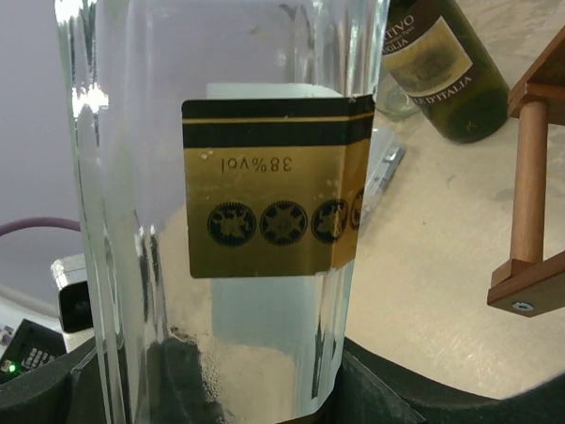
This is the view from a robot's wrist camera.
If this photo were rotated 180 degrees, would the bottle at (437,60) end up right of centre?
Answer:
No
On which side of the bottle at (437,60), right or left as the camera sees it, should a brace go so it doesn't tip when the gripper pushes it sideways?
Answer:
Right
